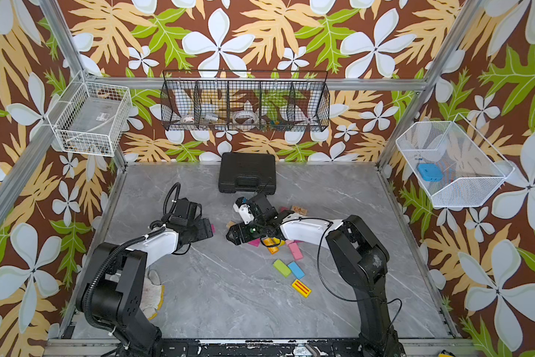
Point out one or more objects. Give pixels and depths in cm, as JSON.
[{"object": "green block", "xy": [280, 267], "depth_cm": 91.7}, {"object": "black plastic tool case", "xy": [253, 172], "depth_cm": 114.4}, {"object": "grey metal bracket", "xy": [315, 355], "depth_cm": 75.2}, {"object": "black base rail", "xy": [347, 356], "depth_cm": 75.6}, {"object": "pink block", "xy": [297, 254], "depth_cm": 94.2}, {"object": "yellow red striped block", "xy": [306, 291], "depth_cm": 87.2}]
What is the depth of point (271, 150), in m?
1.22
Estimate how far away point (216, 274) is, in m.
0.91
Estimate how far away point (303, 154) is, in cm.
123.7
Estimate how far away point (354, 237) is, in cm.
60.0
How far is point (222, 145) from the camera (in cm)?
119.8
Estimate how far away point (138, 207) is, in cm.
108.6
